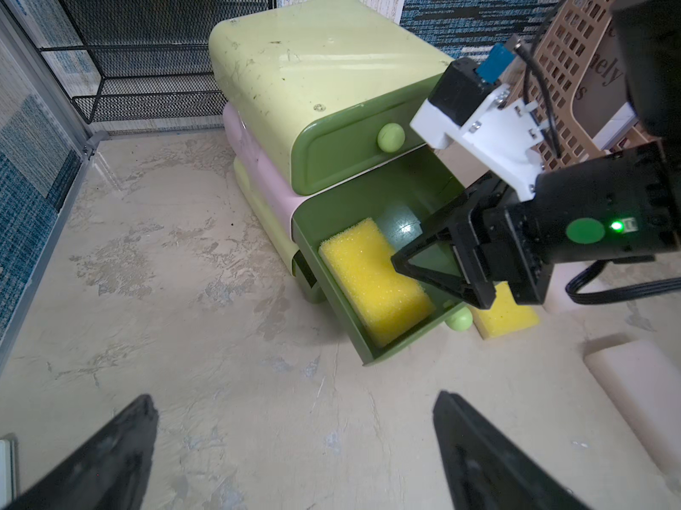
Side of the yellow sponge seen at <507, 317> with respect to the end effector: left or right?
right

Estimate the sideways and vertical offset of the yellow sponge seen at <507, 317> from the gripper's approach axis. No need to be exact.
right by 10 in, then down by 5 in

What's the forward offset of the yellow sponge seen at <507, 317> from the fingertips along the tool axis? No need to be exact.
8 in

